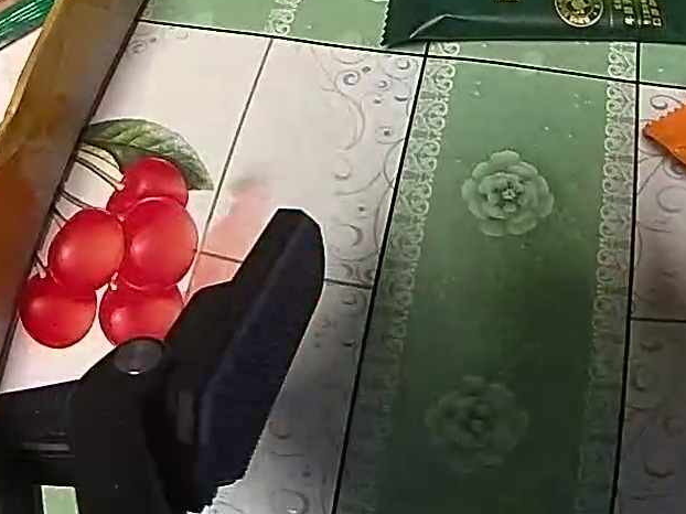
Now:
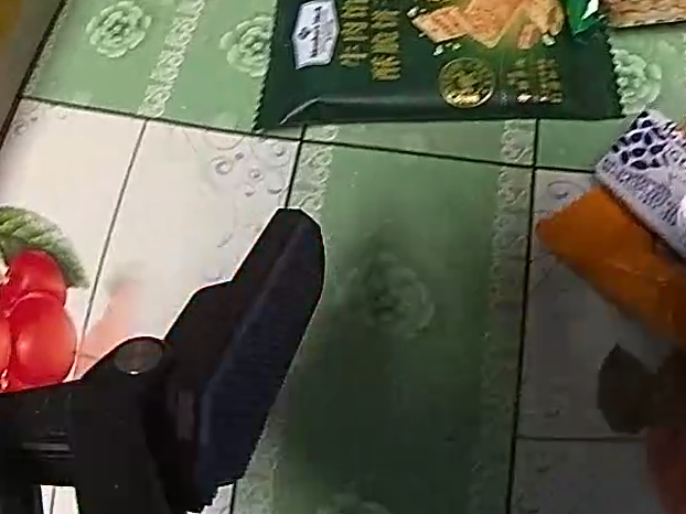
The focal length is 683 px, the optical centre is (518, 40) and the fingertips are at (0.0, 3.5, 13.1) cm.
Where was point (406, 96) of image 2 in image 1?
[525, 16]
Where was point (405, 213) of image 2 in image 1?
[523, 119]
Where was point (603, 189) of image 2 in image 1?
out of view
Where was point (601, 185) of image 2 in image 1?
out of view
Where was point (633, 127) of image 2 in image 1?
out of view
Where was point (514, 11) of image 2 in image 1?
out of view
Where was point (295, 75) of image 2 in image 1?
out of view
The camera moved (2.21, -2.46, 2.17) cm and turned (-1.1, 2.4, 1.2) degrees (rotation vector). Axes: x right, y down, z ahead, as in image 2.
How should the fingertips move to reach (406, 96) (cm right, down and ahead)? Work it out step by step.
Same point in image 1: (525, 16)
Lens distortion: small
Corrected for the turn = (525, 16) rotated by (1.1, -2.4, -1.2) degrees = (496, 3)
Disparity in y = 3 - 96 = -93 px
Pixels from centre = 3 - 40 = -37 px
Depth = (focal length * move down - pixels from centre * move ahead) / disparity = (683 * (-2.46) - (-37) * 2.17) / (-93) = (-1680.18 - (-80.29)) / (-93) = -1599.89 / (-93) = 17.2 cm
Right of the camera = (x - centre x) * depth / focal length = (406 - 518) * 17.2 / 683 = -2.8 cm
Down from the camera = (y - centre y) * depth / focal length = (96 - 40) * 17.2 / 683 = 1.4 cm
Offset = (right, down, depth) - fingertips = (-2.8, 1.4, 17.2) - (0.0, 3.5, 13.1) = (-2.8, -2.1, 4.1) cm
Between the fingers? no
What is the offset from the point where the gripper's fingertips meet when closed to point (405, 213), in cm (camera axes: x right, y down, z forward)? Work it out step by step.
Same point in image 1: (523, 119)
Lens distortion: small
Corrected for the turn = (523, 119) rotated by (1.1, -2.4, -1.2) degrees = (496, 106)
Disparity in y = 106 - 213 = -107 px
Pixels from centre = 106 - 40 = 66 px
Depth = (focal length * move down - pixels from centre * move ahead) / disparity = (683 * (-2.46) - 66 * 2.17) / (-107) = (-1680.18 - 143.22) / (-107) = -1823.4 / (-107) = 17.0 cm
Right of the camera ~ -2.9 cm
Down from the camera ~ 4.5 cm
Offset = (right, down, depth) - fingertips = (-2.9, 4.5, 17.0) - (0.0, 3.5, 13.1) = (-2.9, 1.0, 3.9) cm
Between the fingers? no
